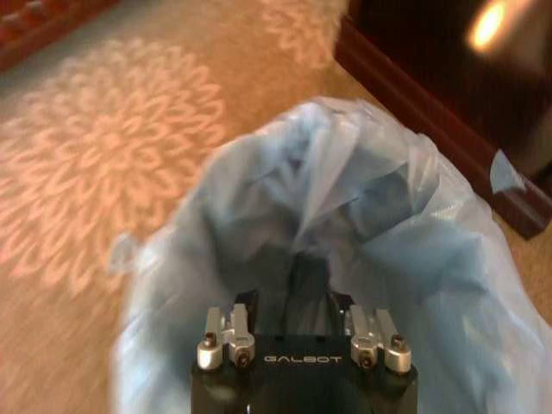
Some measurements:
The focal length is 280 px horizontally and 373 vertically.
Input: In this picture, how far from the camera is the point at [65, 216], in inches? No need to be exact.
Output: 19 in
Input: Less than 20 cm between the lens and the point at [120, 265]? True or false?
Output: false
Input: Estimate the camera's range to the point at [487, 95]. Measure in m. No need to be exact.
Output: 0.43 m
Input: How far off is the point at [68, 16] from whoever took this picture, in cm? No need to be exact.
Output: 52 cm
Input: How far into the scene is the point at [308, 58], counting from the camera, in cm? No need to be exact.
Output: 61 cm
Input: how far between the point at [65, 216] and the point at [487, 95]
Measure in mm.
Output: 705 mm
